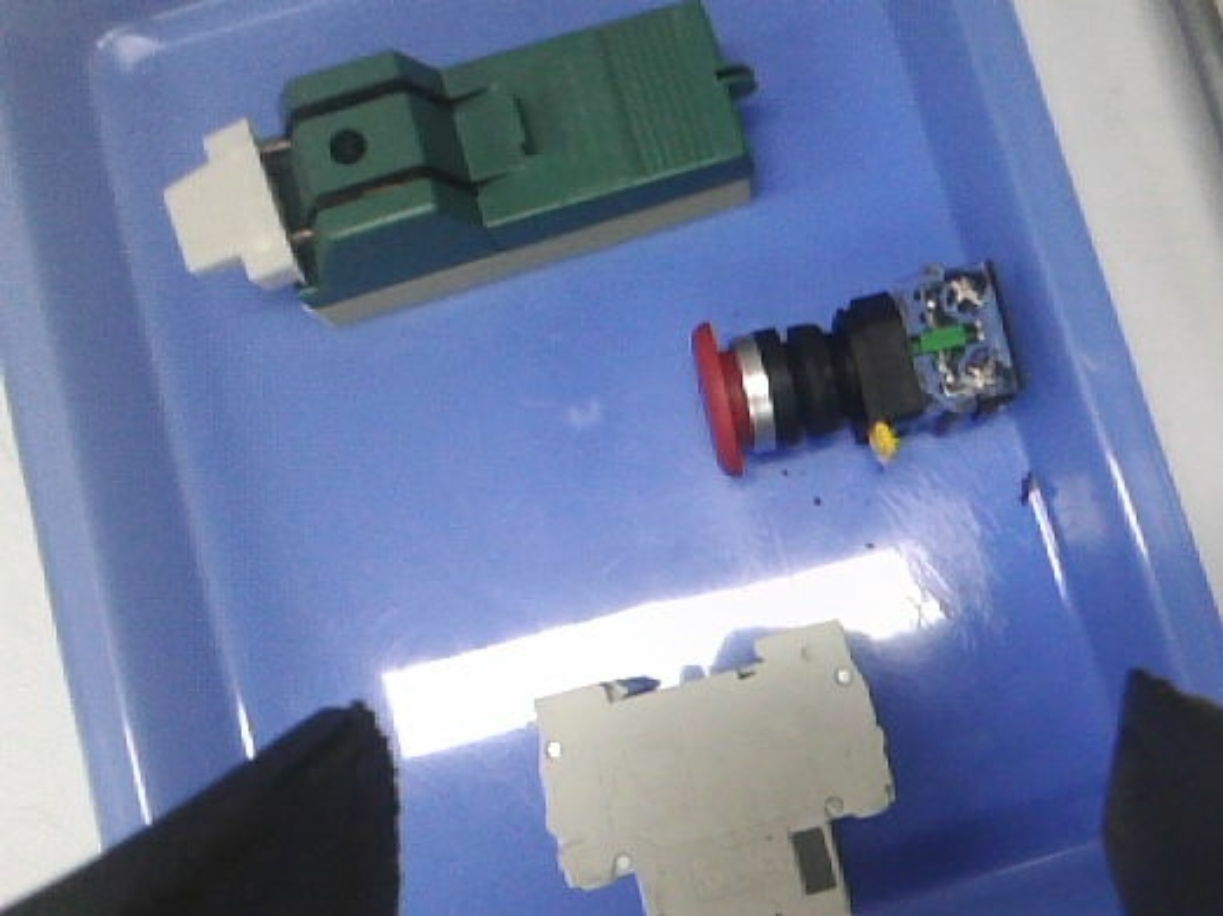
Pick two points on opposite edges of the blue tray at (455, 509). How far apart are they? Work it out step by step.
Physical size ~ 27.5 cm
Edges: (48, 561), (1196, 561)
Size in pixels = 1196 - 48 = 1148 px
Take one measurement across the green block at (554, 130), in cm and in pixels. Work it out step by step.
Physical size ~ 11.9 cm
Edges: (281, 211), (749, 74)
Size in pixels = sqrt((749 - 281)**2 + (211 - 74)**2) = 488 px
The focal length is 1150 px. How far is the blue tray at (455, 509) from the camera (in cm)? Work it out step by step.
Depth = focal length * physical size / size in pixels = 1150 * 27.5 / 1148 = 27.5 cm
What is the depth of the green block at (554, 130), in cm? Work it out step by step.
Depth = focal length * physical size / size in pixels = 1150 * 11.9 / 488 = 28.0 cm
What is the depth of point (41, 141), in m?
0.303
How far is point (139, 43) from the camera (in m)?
0.323
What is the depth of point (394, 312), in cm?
31.1
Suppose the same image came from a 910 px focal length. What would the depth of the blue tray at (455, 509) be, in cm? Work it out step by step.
Depth = focal length * physical size / size in pixels = 910 * 27.5 / 1148 = 21.8 cm
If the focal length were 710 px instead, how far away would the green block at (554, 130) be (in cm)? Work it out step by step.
Depth = focal length * physical size / size in pixels = 710 * 11.9 / 488 = 17.3 cm
